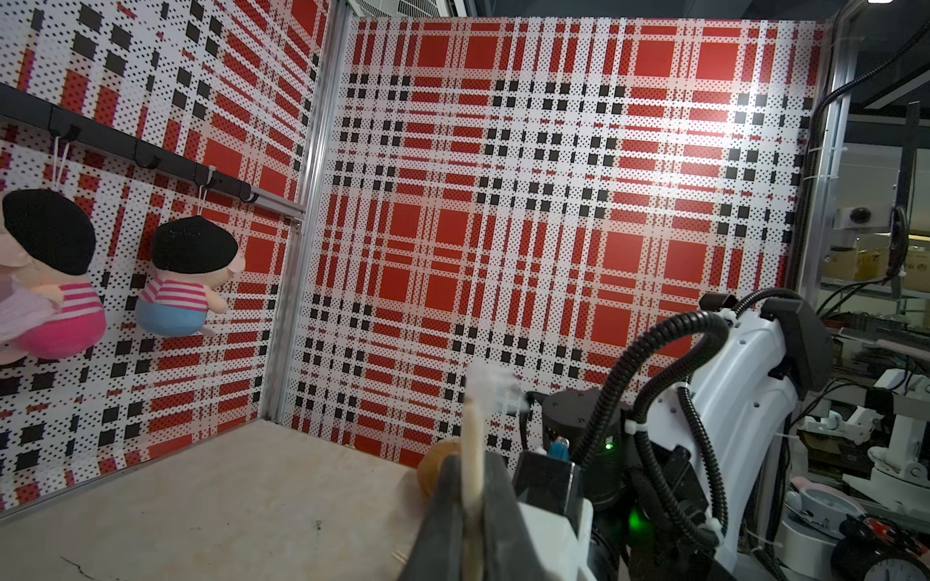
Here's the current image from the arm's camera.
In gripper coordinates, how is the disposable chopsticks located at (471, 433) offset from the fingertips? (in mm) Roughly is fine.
0 mm right, 28 mm up and 11 mm back, gripper frame.
